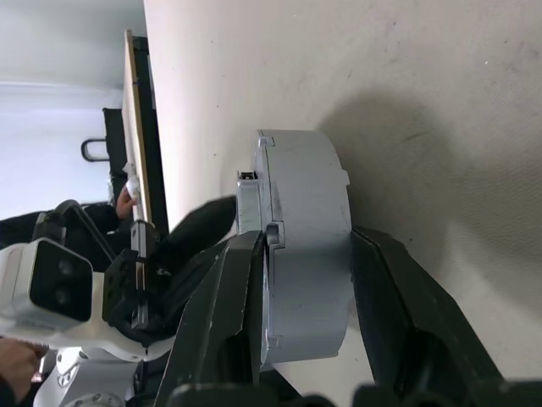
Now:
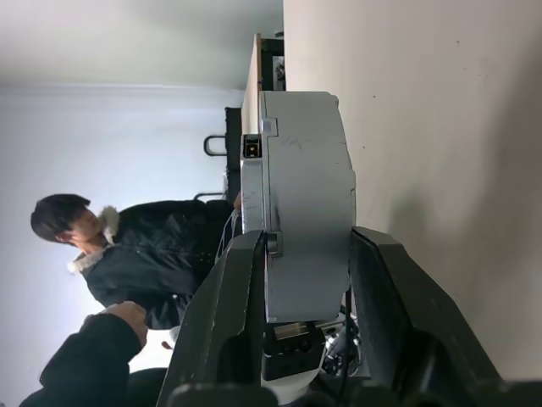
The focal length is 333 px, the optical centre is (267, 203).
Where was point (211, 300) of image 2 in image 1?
on the gripper
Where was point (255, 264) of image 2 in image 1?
on the gripper
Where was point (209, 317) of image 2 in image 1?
on the gripper
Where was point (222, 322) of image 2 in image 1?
on the gripper
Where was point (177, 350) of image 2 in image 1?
on the gripper
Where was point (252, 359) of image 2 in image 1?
on the gripper
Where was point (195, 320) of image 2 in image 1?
on the gripper
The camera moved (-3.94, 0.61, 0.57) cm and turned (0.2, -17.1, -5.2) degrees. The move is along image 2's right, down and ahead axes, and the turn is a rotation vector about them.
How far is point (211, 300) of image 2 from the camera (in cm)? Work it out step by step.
Match in image 1: it moves with the camera, so can't triangulate
Estimated depth ≈ 6.6 cm
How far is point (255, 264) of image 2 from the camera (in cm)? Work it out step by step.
Match in image 1: it moves with the camera, so can't triangulate
Estimated depth ≈ 7.5 cm
